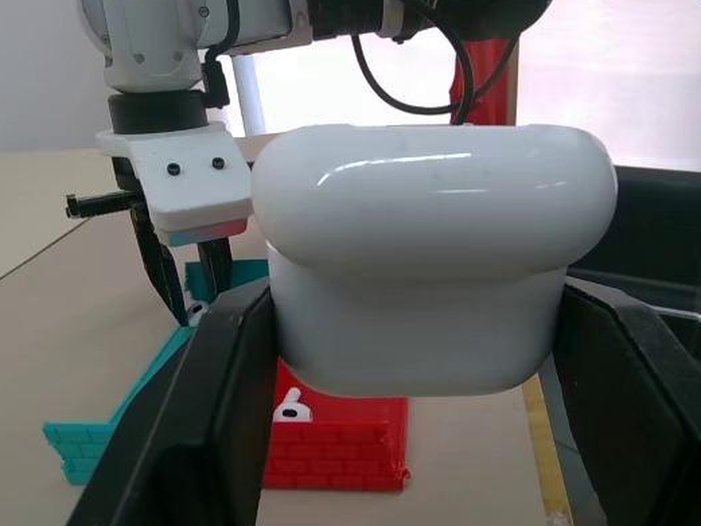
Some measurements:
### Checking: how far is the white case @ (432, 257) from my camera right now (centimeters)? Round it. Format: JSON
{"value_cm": 8}

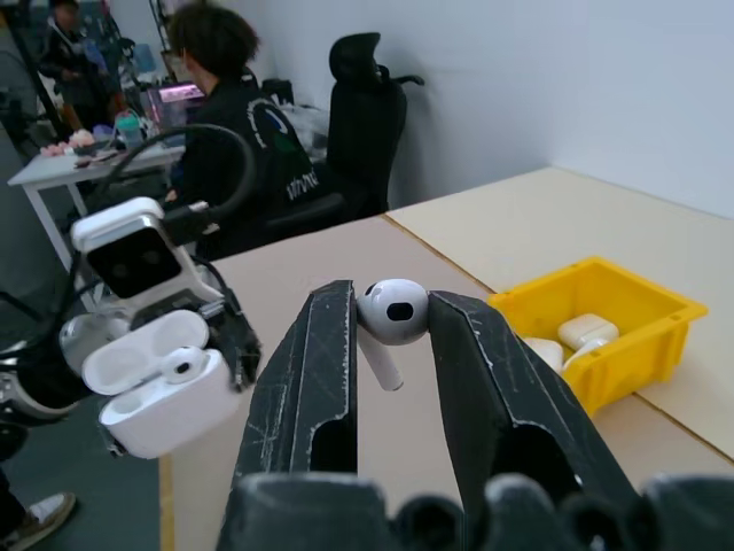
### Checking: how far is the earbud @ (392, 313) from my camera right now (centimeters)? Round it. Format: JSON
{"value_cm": 10}

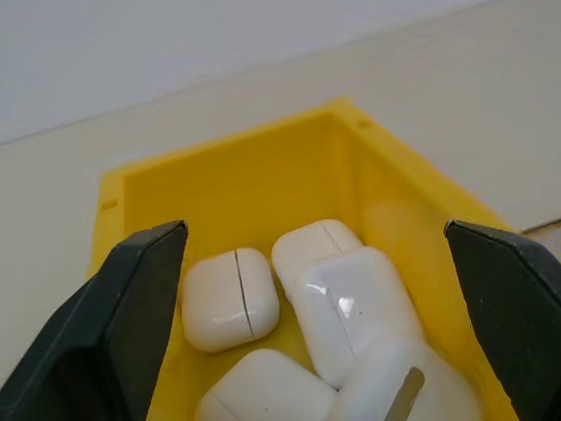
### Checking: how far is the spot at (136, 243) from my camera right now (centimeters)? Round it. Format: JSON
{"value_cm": 8}

